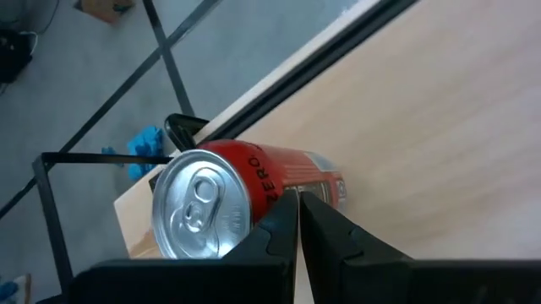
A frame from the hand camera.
The red can near (245,198) sits 9.7 centimeters from the camera.
Between point (123,229) and point (436,113), the lens is nearest to point (436,113).
The estimated depth of point (75,57) from the camera is 206.6 centimeters.
From point (257,13) to the red can near (245,198) it is 139.3 centimeters.
Between point (436,113) and point (123,229), the distance is 40.8 centimeters.
Of point (345,86) and point (257,13), the camera is closer to point (345,86).
From the viewpoint of this photo, point (365,138) is 20.0 centimeters away.
